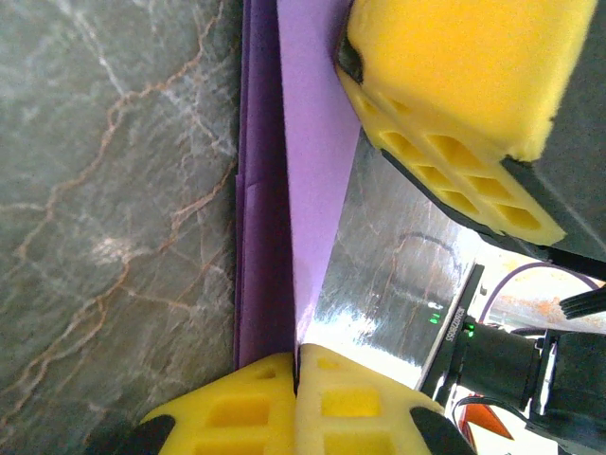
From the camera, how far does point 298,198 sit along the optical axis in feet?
0.271

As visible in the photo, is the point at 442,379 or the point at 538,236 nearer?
the point at 538,236

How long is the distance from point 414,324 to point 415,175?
0.143m

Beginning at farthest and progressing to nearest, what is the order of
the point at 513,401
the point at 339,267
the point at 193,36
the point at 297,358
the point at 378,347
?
the point at 513,401 → the point at 378,347 → the point at 339,267 → the point at 297,358 → the point at 193,36

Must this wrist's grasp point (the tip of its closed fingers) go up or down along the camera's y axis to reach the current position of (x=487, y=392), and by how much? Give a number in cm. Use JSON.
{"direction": "down", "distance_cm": 10.6}

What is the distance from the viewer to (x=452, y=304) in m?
0.328

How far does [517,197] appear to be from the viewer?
72mm

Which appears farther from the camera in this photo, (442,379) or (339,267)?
(442,379)

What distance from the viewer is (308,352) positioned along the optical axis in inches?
3.39

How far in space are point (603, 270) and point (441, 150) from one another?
0.054 m

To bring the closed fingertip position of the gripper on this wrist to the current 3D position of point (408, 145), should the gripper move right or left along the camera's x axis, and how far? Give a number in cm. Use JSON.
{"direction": "right", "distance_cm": 2.5}

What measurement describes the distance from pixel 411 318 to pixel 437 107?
170 millimetres

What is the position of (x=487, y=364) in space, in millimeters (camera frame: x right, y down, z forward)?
(163, 117, 318)

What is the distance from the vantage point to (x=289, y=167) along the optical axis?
7.6 centimetres

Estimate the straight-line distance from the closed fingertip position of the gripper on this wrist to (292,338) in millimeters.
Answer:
7

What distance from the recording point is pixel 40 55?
41mm

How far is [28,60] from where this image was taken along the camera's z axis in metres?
0.040

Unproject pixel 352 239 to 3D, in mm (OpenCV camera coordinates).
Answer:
(17, 4, 120)

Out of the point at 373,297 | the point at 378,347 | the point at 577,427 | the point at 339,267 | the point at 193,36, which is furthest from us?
the point at 577,427

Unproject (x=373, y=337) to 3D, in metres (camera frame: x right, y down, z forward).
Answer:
(0.032, 0.047, 0.160)

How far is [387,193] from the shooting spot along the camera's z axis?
0.452 ft

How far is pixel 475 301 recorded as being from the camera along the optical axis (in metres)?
0.392

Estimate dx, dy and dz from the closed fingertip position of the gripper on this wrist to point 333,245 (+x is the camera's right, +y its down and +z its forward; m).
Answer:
(0.009, -0.030, 0.016)

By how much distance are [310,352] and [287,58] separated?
62 mm

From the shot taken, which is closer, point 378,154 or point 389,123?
point 389,123
